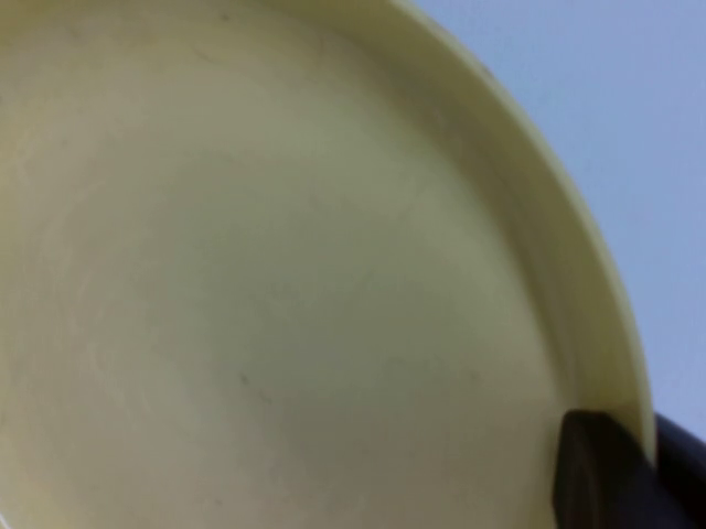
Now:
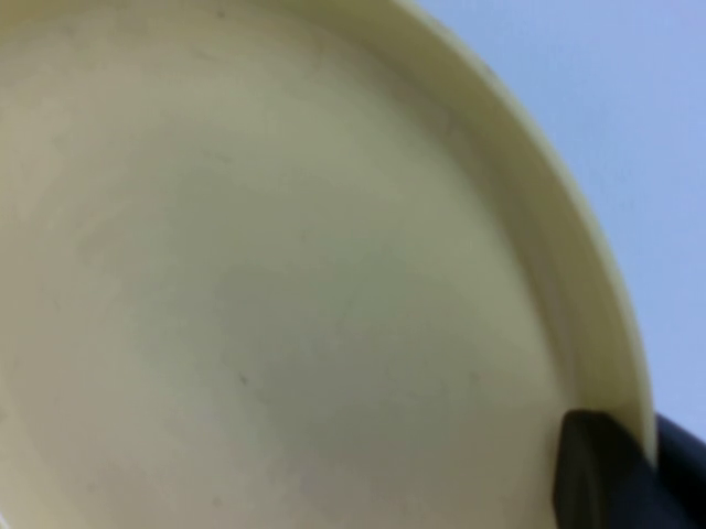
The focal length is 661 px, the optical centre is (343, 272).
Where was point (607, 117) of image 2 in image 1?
[561, 95]
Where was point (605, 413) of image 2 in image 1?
on the gripper
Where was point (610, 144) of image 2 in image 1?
[564, 121]
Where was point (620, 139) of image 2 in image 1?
[573, 115]
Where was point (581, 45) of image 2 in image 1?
[537, 28]
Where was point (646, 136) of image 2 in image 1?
[597, 112]
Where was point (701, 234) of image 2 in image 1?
[647, 202]
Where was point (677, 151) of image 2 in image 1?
[625, 126]
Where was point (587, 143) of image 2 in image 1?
[543, 120]
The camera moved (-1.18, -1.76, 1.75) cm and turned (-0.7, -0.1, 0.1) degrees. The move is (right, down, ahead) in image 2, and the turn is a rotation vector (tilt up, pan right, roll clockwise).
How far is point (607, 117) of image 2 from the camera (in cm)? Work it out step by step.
Match in image 1: (561, 95)
Lens distortion: small
Without the rotation = (561, 95) rotated by (0.7, 0.1, -0.1) degrees = (563, 86)
Disparity in x = 563 - 607 = -44 px
Pixels from centre = 563 - 343 = 220 px
Depth = (focal length * move right - pixels from centre * move ahead) / disparity = (661 * (-1.18) - 220 * 1.75) / (-44) = (-779.98 - 385) / (-44) = -1164.98 / (-44) = 26.5 cm
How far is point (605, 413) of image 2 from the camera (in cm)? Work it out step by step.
Match in image 1: it moves with the camera, so can't triangulate
Depth ≈ 11.4 cm
